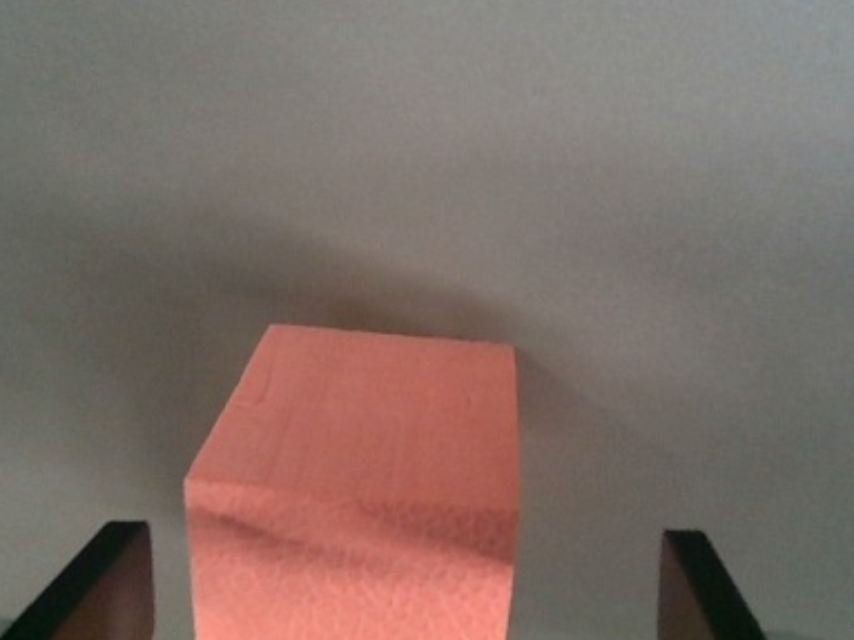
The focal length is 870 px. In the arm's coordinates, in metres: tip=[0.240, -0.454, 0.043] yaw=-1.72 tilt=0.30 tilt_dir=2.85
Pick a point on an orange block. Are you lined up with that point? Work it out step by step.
Orange block: at (355, 534)
Spot straight below the gripper: (407, 572)
Gap right in the picture ≈ -0.006 m
Gap up in the picture ≈ 0.021 m
Picture right, in the arm's axes = (cos(yaw), sin(yaw)) = (cos(-1.72), sin(-1.72)) = (-0.149, -0.989)
Picture up, in the arm's axes = (-sin(yaw), cos(yaw)) = (0.989, -0.149)
Move = gap right × picture right + gap up × picture up = -0.006 × (-0.149, -0.989) + 0.021 × (0.989, -0.149) = (0.022, 0.003) m
Target = tip + move = (0.240, -0.454) + (0.022, 0.003) = (0.262, -0.451) m
Length of the move = √(0.022² + 0.003²) = 0.022 m
Lined up (within 0.02 m)? 0.022 ≥ 0.02, so no
